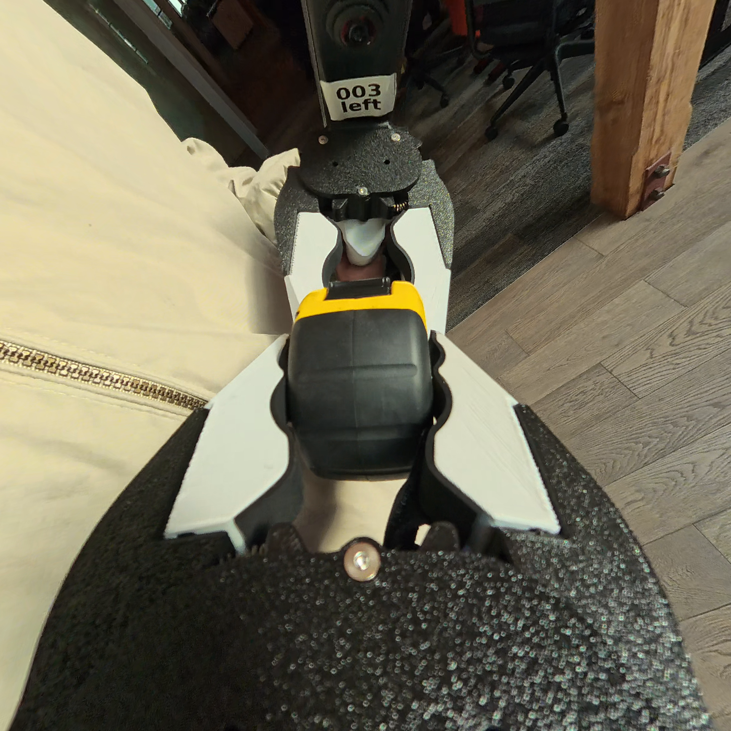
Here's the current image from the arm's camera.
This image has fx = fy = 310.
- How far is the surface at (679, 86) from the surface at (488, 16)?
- Roughly 39.9 in.
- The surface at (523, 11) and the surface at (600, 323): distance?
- Roughly 52.8 in.
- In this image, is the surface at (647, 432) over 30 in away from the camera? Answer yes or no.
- Yes.
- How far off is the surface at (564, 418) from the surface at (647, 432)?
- Roughly 8.8 in.
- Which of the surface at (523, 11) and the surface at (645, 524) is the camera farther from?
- The surface at (523, 11).
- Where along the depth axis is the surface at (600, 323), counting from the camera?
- Roughly 45.4 in.
